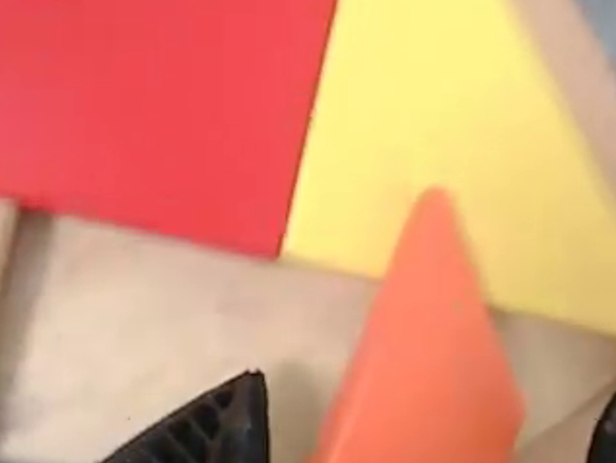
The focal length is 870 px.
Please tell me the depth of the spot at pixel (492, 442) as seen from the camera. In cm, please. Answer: 13 cm
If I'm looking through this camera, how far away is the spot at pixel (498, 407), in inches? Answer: 5 in
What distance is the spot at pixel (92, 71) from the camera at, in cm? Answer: 12 cm
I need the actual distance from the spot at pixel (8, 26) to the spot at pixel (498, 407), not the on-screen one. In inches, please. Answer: 3 in
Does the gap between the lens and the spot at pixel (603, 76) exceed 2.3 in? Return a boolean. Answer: True
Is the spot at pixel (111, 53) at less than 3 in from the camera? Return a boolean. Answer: False
